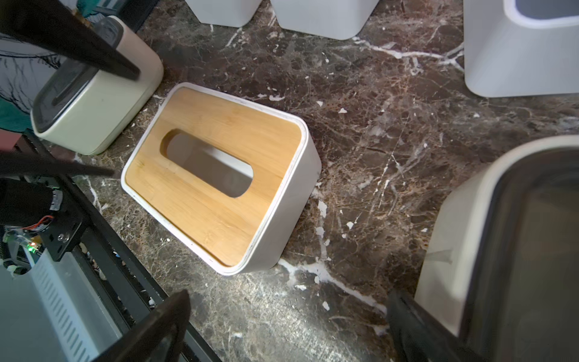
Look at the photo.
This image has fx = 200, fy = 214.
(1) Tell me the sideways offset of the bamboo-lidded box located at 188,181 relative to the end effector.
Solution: Estimate: 0.088 meters left.
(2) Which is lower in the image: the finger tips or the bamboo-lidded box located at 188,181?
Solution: In the image, the finger tips appear lower than the bamboo-lidded box located at 188,181.
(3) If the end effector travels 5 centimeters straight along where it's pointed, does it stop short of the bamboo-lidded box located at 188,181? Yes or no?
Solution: yes
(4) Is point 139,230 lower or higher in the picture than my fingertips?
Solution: In the picture, point 139,230 appears higher than the fingertips.
